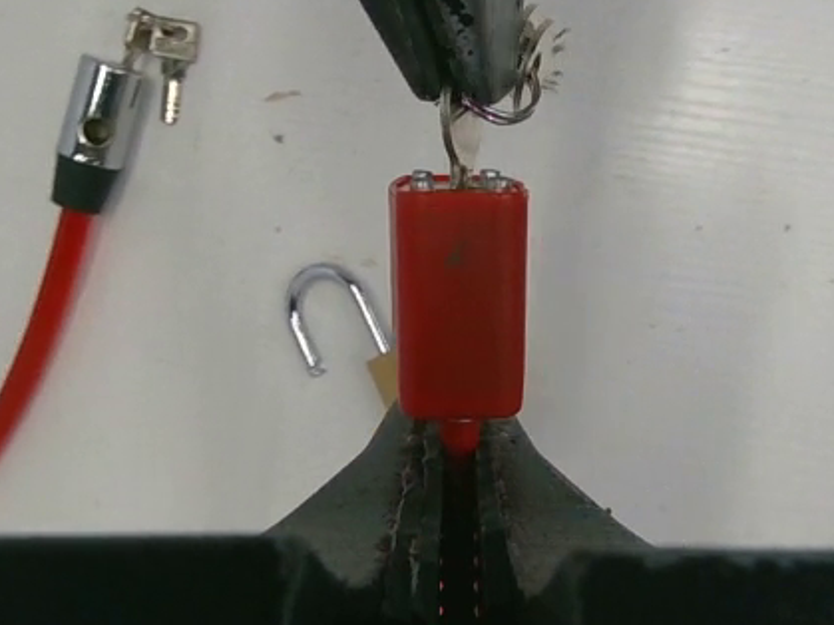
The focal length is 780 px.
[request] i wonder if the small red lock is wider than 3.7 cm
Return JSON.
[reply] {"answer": false}
